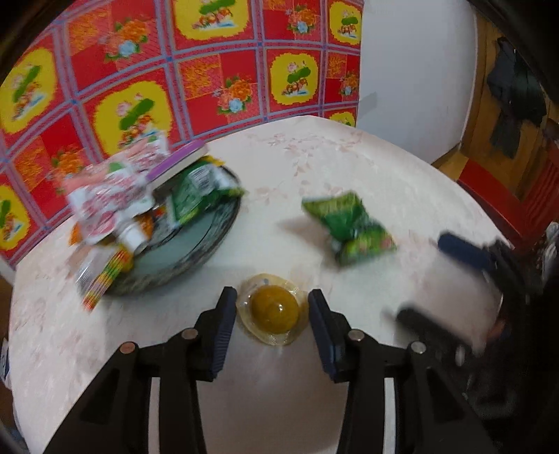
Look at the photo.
Check whether the distance from the camera to the plate at (196, 255) exceeds 0.08 metres. Yes
What's the camera-distance offset of the pale floral tablecloth at (314, 168) beyond the spot at (168, 263) (m)? Number only. 0.077
Estimate, in the real 3D scene, the distance from the plate at (196, 255) to the jelly cup at (273, 309). (in m) Number only. 0.071
How far is the spot at (330, 241) to the pale floral tablecloth at (314, 168) (m)? Number only. 0.106
Of the two, the jelly cup at (273, 309) and the spot at (330, 241), which is closest to the camera? jelly cup at (273, 309)
the depth at the spot at (420, 136) (m)? Number only. 0.792
